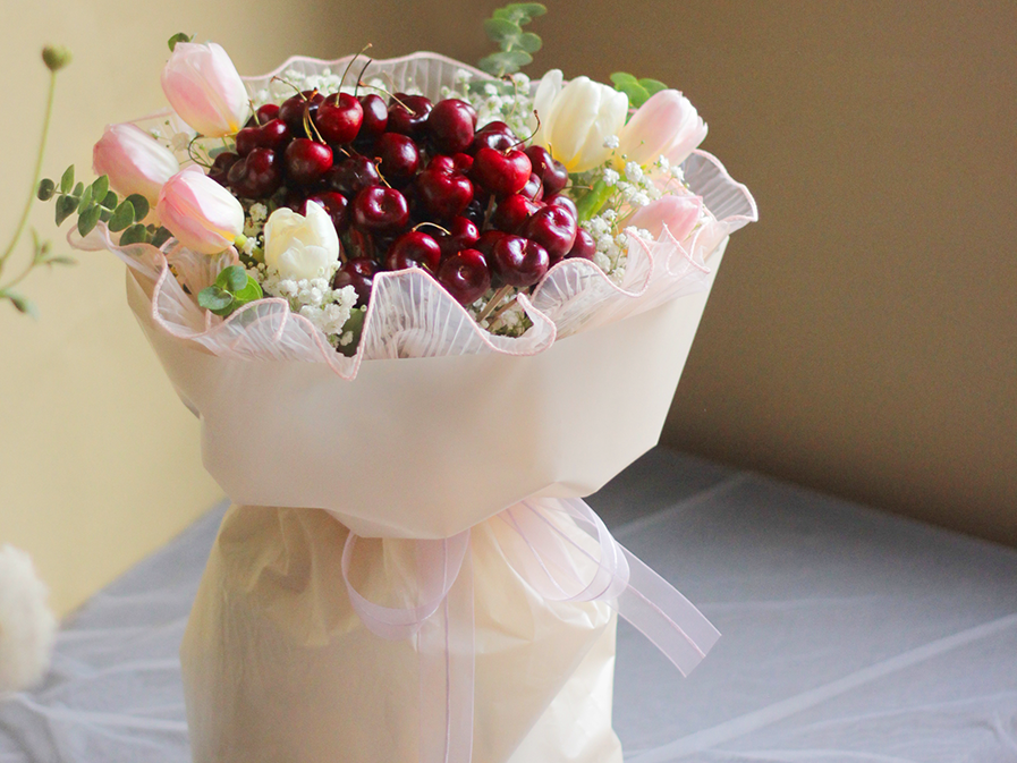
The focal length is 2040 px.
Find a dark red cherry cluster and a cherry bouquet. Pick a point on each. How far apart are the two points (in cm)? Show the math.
Dark red cherry cluster: pixel (412, 187), depth ≈ 92.7 cm
Cherry bouquet: pixel (415, 421), depth ≈ 89.0 cm
Difference in the image plane ≈ 10.6 cm
Depth difference = 92.7 - 89.0 = 3.7 cm
Straight-line distance = √(difference in the image plane² + depth difference²) = √(10.6² + 3.7²) = 11.2 cm
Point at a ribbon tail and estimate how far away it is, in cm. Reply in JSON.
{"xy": [448, 698], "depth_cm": 94.9}
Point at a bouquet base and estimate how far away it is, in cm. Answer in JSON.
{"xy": [361, 702], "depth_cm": 96.4}
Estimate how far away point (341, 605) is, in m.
0.96
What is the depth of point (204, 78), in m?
0.95
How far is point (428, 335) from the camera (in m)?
0.87
